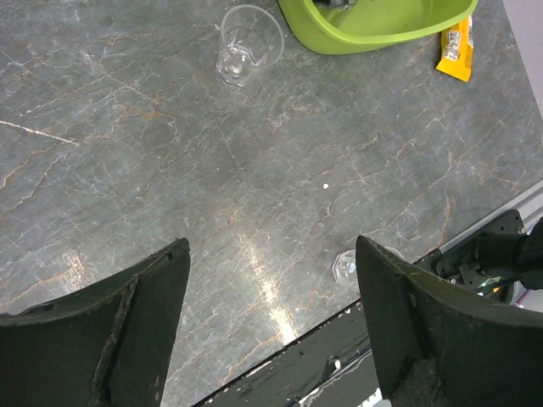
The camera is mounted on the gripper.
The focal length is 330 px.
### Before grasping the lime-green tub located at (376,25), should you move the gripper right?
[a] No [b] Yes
b

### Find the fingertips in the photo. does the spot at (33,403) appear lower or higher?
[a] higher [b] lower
b

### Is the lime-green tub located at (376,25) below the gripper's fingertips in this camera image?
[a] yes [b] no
b

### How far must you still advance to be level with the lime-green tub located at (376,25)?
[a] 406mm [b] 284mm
a

